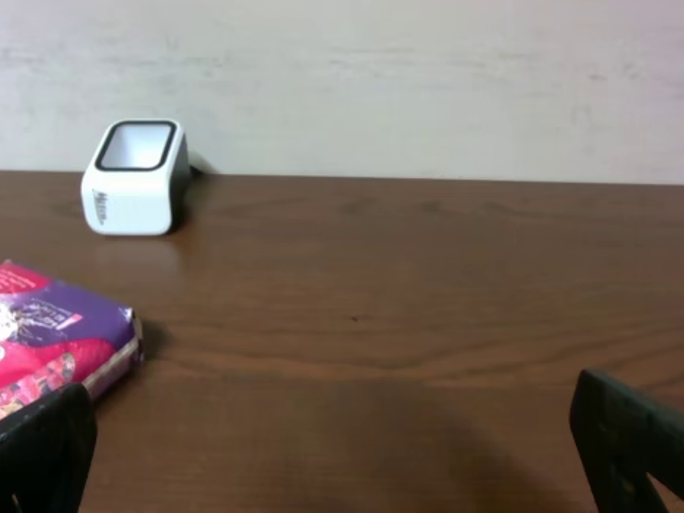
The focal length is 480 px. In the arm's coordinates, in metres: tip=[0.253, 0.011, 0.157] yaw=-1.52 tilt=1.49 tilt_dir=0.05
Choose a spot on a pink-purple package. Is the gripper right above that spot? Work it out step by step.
Pink-purple package: pixel (16, 335)
Where the gripper would land: below the image
Offset right in the image ≈ -0.175 m
Offset up in the image ≈ 0.141 m
Image right, in the arm's axes = (cos(yaw), sin(yaw)) = (cos(-1.52), sin(-1.52)) = (0.051, -0.999)
Image up, in the arm's axes = (-sin(yaw), cos(yaw)) = (0.999, 0.051)
Move = offset right × image right + offset up × image up = -0.175 × (0.051, -0.999) + 0.141 × (0.999, 0.051) = (0.132, 0.182) m
Goal = tip + move = (0.253, 0.011) + (0.132, 0.182) = (0.385, 0.193) m
Distance to move = √(0.132² + 0.182²) = 0.225 m
Lined up (within 0.02 m)? 0.225 ≥ 0.02, so no
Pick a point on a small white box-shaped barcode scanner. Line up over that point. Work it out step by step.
Small white box-shaped barcode scanner: pixel (138, 176)
Where the gripper would land: below the image
Offset right in the image ≈ -0.184 m
Offset up in the image ≈ 0.370 m
Image right, in the arm's axes = (cos(yaw), sin(yaw)) = (cos(-1.52), sin(-1.52)) = (0.051, -0.999)
Image up, in the arm's axes = (-sin(yaw), cos(yaw)) = (0.999, 0.051)
Move = offset right × image right + offset up × image up = -0.184 × (0.051, -0.999) + 0.370 × (0.999, 0.051) = (0.360, 0.203) m
Goal = tip + move = (0.253, 0.011) + (0.360, 0.203) = (0.613, 0.214) m
Distance to move = √(0.360² + 0.203²) = 0.413 m
Lined up already (within 0.02 m)? 0.413 ≥ 0.02, so no
